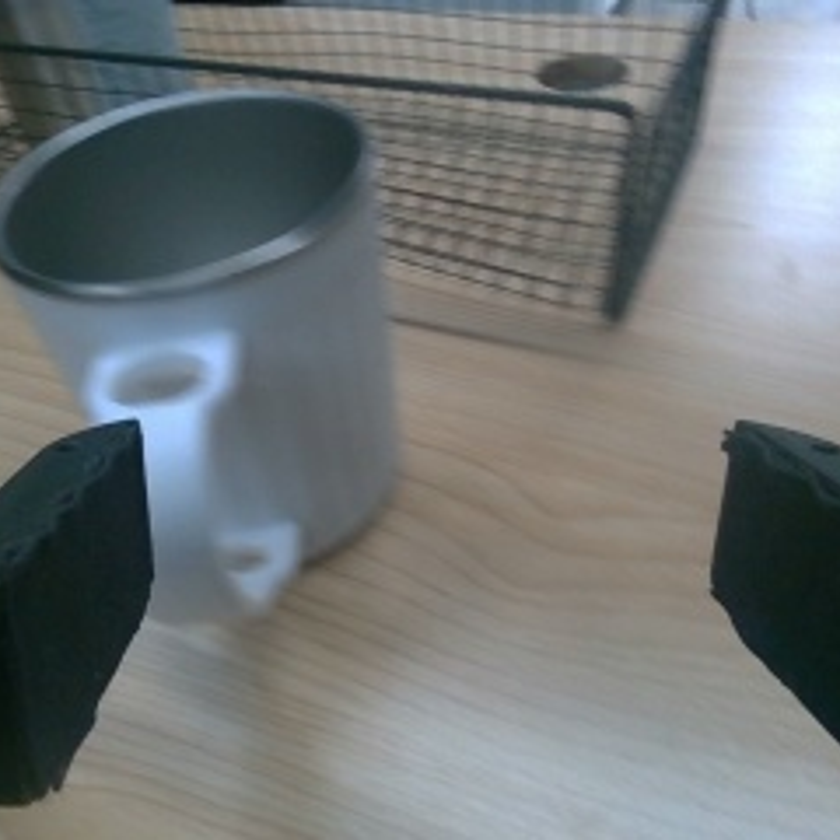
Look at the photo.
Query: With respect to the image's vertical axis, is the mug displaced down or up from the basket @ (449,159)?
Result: down
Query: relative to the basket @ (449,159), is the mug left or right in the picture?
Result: left
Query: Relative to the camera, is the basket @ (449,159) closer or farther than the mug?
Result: farther
